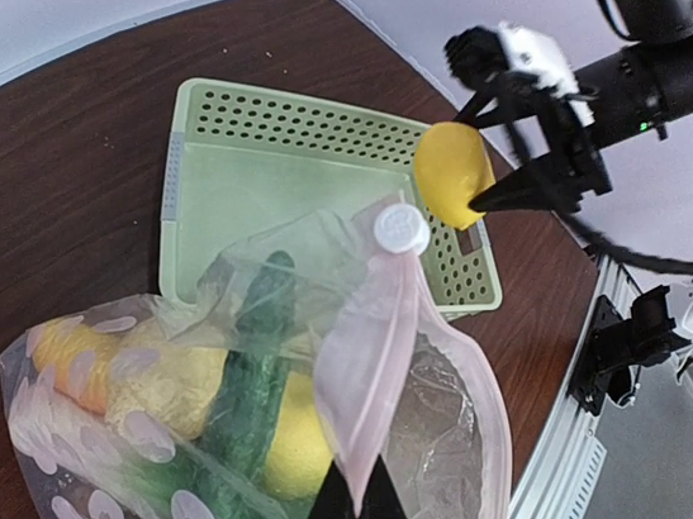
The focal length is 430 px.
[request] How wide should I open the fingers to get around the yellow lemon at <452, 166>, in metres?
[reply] 0.058
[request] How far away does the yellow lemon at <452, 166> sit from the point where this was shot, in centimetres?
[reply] 29.9
